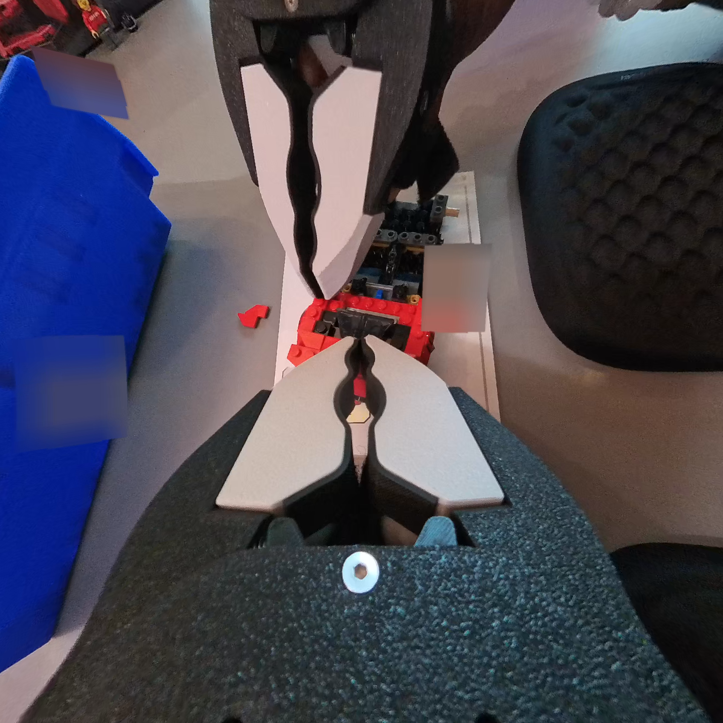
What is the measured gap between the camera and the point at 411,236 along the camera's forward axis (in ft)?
0.60

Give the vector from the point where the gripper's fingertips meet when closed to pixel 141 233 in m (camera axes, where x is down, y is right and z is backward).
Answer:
(-0.075, -0.145, -0.056)

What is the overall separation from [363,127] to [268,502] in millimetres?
116

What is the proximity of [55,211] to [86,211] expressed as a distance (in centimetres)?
1.7

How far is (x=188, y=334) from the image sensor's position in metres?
0.21

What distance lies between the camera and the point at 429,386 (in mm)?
96

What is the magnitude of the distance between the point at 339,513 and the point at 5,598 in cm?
18.8

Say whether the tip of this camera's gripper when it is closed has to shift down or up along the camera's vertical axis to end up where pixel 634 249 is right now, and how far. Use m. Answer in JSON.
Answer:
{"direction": "up", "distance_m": 0.047}

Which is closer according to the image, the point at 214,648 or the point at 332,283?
the point at 214,648

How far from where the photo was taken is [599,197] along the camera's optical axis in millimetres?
161

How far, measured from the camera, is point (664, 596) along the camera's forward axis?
0.12 m

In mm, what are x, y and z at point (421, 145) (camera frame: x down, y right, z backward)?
(-83, 23, -117)

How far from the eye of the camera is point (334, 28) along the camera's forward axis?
0.09 metres

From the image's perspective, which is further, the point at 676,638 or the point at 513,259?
the point at 513,259

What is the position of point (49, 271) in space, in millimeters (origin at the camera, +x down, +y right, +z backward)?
(-44, -153, -149)

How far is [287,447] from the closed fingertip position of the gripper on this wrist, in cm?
7.6

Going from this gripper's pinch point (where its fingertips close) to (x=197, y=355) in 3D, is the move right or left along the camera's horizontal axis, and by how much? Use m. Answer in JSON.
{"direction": "left", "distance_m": 0.108}

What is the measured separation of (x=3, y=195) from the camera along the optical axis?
5.08 inches

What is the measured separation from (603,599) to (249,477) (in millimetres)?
69

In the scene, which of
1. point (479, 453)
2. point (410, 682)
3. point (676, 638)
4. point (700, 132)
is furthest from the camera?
point (700, 132)

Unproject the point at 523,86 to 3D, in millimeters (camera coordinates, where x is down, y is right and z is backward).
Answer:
(-194, 114, -213)

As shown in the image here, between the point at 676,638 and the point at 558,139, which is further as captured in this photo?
the point at 558,139

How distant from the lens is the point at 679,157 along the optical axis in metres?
0.16

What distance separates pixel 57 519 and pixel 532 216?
1.016ft

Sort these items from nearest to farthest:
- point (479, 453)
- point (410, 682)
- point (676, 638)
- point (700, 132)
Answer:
point (410, 682)
point (479, 453)
point (676, 638)
point (700, 132)

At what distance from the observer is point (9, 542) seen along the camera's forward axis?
0.14 meters

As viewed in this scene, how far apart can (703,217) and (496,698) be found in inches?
8.54
